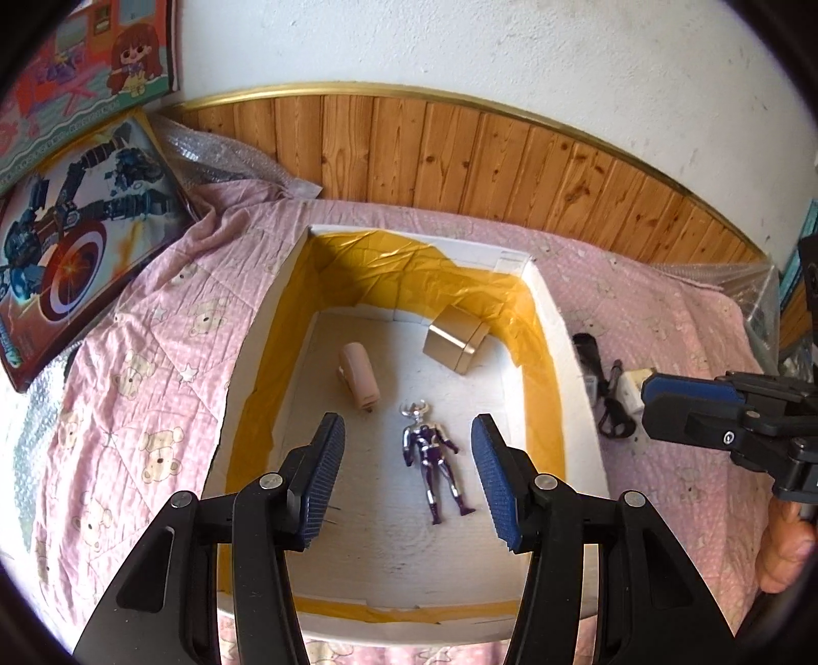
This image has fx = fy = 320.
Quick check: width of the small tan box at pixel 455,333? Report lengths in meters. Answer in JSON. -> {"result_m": 0.052}
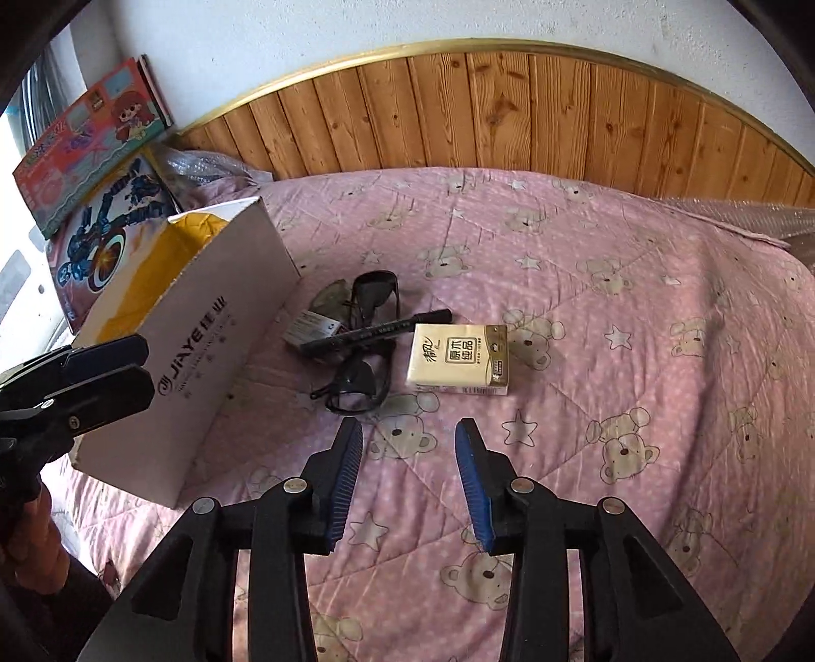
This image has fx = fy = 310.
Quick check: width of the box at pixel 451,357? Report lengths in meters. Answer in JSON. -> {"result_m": 0.074}
